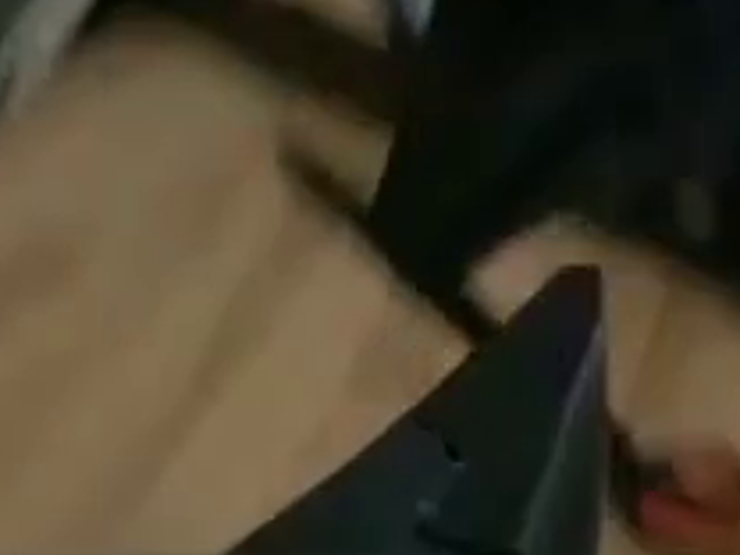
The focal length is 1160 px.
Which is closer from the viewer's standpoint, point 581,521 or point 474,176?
point 581,521

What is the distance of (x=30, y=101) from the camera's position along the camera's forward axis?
679 mm

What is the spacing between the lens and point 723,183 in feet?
0.937

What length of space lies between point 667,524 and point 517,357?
50.4 centimetres

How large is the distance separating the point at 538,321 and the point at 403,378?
512 millimetres

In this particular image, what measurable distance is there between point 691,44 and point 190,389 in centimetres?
36.8

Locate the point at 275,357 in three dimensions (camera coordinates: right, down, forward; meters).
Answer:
(-0.042, 0.037, 0.592)

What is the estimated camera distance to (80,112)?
0.684m

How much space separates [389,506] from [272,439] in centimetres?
49.8

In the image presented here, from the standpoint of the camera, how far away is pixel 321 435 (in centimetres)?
56.5

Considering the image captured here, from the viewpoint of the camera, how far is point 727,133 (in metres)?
0.263

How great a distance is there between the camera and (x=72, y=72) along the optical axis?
704mm

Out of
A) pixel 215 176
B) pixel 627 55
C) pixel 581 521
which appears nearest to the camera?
pixel 581 521

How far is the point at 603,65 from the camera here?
240 mm

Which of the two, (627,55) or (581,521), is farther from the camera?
(627,55)

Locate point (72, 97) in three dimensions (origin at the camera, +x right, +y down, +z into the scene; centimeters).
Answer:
(-16.2, -10.3, 68.9)

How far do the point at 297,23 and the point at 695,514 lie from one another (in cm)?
39.8

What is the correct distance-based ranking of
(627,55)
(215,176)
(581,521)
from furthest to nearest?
(215,176)
(627,55)
(581,521)

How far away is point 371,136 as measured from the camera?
73.1 centimetres

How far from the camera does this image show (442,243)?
24.9cm

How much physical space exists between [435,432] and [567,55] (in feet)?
0.589

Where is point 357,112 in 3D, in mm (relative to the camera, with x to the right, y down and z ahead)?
(-5, -104, 735)
